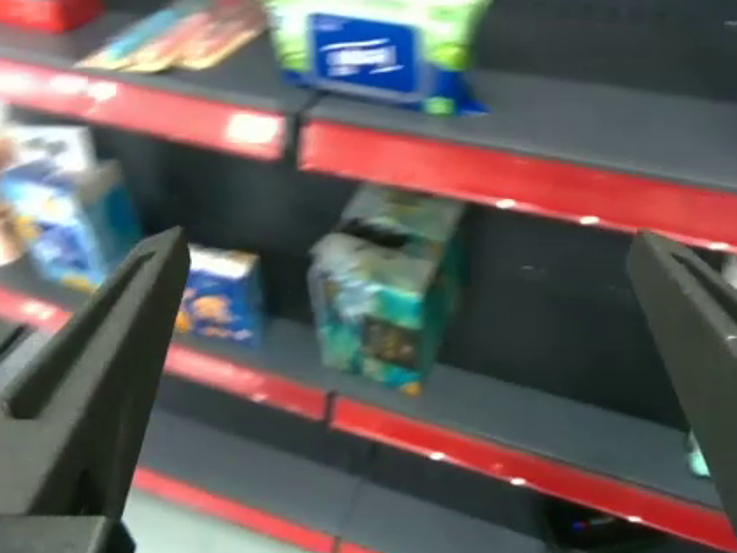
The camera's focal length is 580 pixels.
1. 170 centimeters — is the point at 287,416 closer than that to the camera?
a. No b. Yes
b.
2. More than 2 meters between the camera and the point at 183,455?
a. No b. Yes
a.
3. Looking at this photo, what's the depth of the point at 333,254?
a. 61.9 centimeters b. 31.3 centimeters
a.
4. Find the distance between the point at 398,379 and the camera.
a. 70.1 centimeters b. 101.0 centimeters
a.
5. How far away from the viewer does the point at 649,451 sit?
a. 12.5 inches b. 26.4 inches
b.
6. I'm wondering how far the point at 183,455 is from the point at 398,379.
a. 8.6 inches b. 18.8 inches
b.
